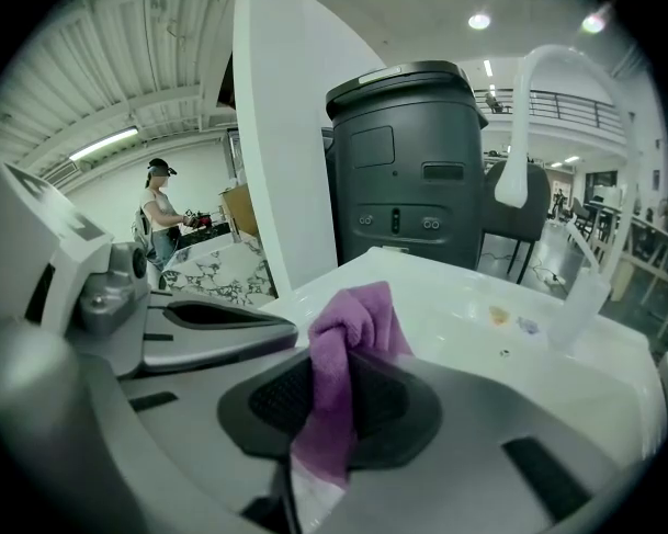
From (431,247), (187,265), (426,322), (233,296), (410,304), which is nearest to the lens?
(426,322)

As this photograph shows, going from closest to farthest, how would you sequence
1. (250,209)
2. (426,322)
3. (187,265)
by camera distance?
(426,322) → (187,265) → (250,209)

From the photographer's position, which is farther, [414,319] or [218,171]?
[218,171]

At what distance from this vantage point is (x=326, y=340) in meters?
0.090

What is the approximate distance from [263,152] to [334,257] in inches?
17.70

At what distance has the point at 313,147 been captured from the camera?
0.474m

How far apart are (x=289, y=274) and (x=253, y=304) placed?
415mm

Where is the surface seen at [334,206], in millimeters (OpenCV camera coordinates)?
(0, -255, 674)

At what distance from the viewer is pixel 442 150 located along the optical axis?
0.349 m

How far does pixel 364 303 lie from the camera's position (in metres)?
0.104

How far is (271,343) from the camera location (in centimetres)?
9.2

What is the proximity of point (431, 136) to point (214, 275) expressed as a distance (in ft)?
3.175

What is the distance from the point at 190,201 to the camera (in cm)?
222.1

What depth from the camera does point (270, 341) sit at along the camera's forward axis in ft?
0.299

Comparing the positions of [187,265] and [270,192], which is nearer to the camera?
[270,192]

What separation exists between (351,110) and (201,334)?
0.669m

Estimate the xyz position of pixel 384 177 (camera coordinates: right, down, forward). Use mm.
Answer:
(159, -283, 471)

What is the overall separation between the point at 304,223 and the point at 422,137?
44.9 centimetres

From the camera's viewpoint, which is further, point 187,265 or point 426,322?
point 187,265

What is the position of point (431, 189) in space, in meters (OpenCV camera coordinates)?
(0.282, -0.223, 0.411)

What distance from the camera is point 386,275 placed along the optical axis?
351 mm

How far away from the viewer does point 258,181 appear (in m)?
0.460

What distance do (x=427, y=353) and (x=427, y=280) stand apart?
14.6 centimetres
